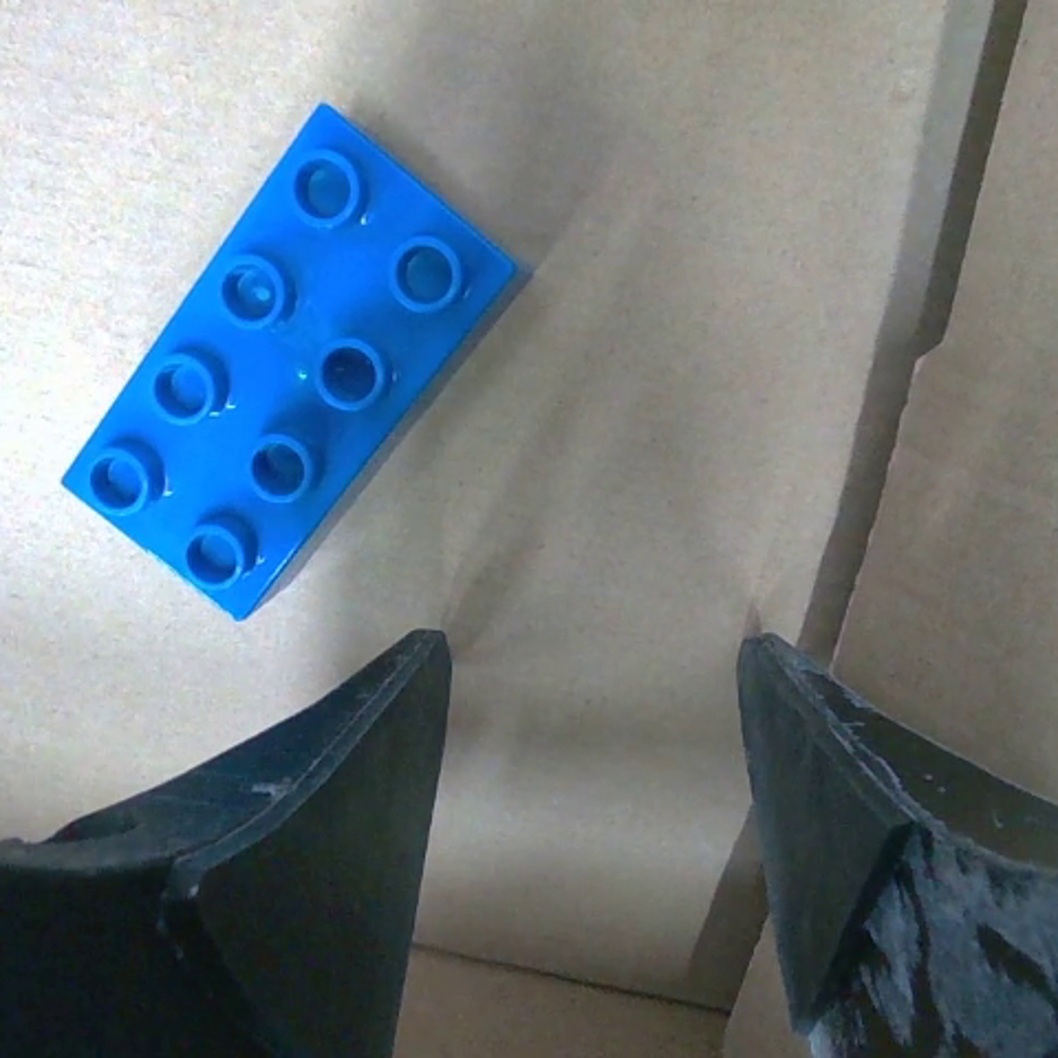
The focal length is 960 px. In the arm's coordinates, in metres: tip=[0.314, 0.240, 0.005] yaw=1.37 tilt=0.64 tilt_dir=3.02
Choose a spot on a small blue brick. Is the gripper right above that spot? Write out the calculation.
Small blue brick: at (344, 296)
Going straight down, the gripper lands at: (595, 644)
Error right in the image ≈ -0.032 m
Error up in the image ≈ 0.055 m
Image right, in the arm's axes = (cos(yaw), sin(yaw)) = (cos(1.37), sin(1.37)) = (0.199, 0.980)
Image up, in the arm's axes = (-sin(yaw), cos(yaw)) = (-0.980, 0.199)
Move = error right × image right + error up × image up = -0.032 × (0.199, 0.980) + 0.055 × (-0.980, 0.199) = (-0.060, -0.020) m
Target = tip + move = (0.314, 0.240) + (-0.060, -0.020) = (0.254, 0.220) m
Length of the move = √((-0.060)² + (-0.020)²) = 0.063 m
Lined up (within 0.02 m)? 0.063 ≥ 0.02, so no
